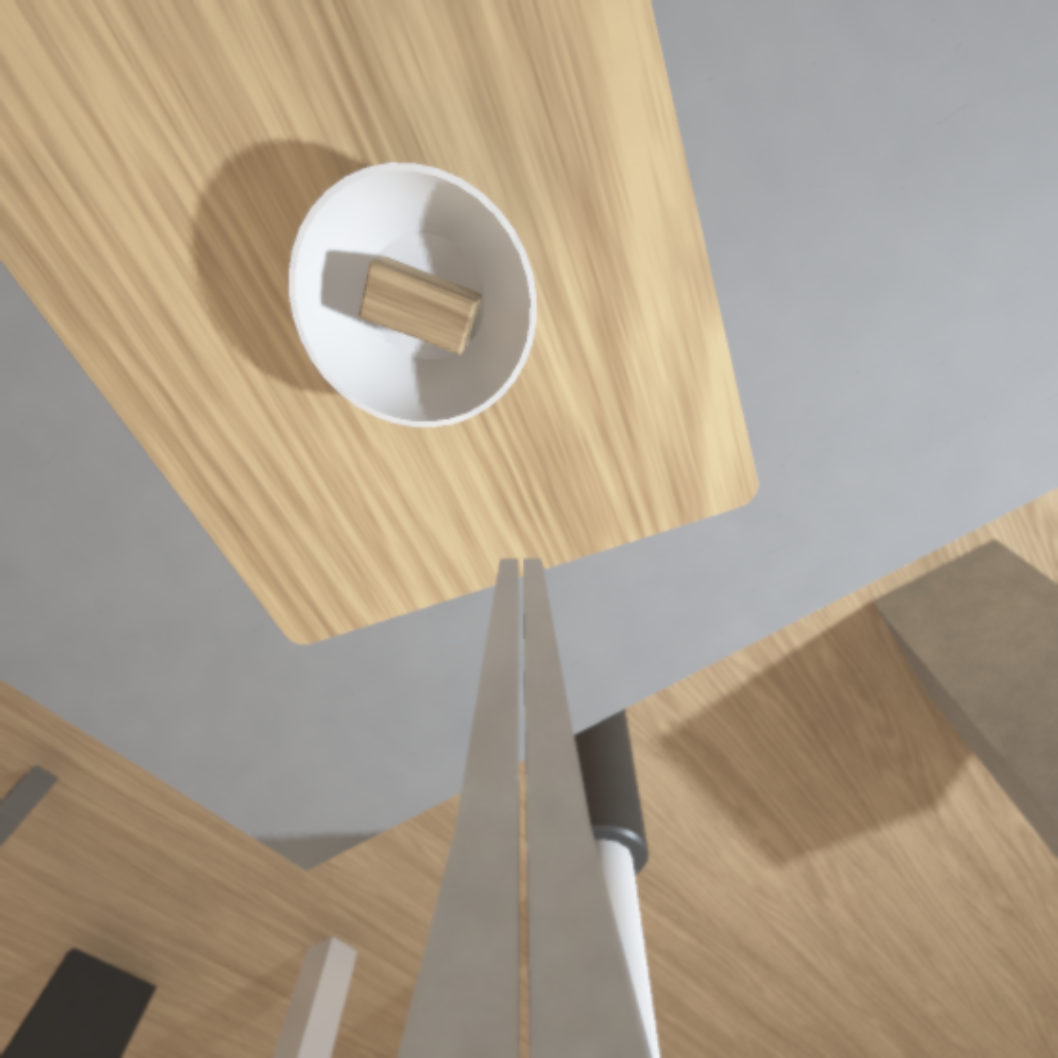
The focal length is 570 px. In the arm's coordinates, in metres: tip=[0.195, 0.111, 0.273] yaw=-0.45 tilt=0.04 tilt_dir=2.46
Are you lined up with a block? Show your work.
Block: pixel (418, 305)
Where the gripper would land: (535, 340)
Offset right in the image ≈ -0.056 m
Offset up in the image ≈ 0.023 m
Image right, in the arm's axes = (cos(yaw), sin(yaw)) = (cos(-0.45), sin(-0.45)) = (0.900, -0.435)
Image up, in the arm's axes = (-sin(yaw), cos(yaw)) = (0.435, 0.900)
Move = offset right · image right + offset up · image up = -0.056 · (0.900, -0.435) + 0.023 · (0.435, 0.900) = (-0.040, 0.045) m
New position = tip + move = (0.195, 0.111) + (-0.040, 0.045) = (0.155, 0.156) m
Length of the move = √((-0.040)² + 0.045²) = 0.060 m
Lined up (within 0.02 m)? 0.060 ≥ 0.02, so no
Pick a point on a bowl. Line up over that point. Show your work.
Bowl: pixel (435, 244)
Where the gripper would land: (535, 340)
Offset right in the image ≈ -0.052 m
Offset up in the image ≈ 0.048 m
Image right, in the arm's axes = (cos(yaw), sin(yaw)) = (cos(-0.45), sin(-0.45)) = (0.900, -0.435)
Image up, in the arm's axes = (-sin(yaw), cos(yaw)) = (0.435, 0.900)
Move = offset right · image right + offset up · image up = -0.052 · (0.900, -0.435) + 0.048 · (0.435, 0.900) = (-0.026, 0.066) m
New position = tip + move = (0.195, 0.111) + (-0.026, 0.066) = (0.169, 0.177) m
Length of the move = √((-0.026)² + 0.066²) = 0.071 m
Lined up before moving (within 0.02 m)? 0.071 ≥ 0.02, so no
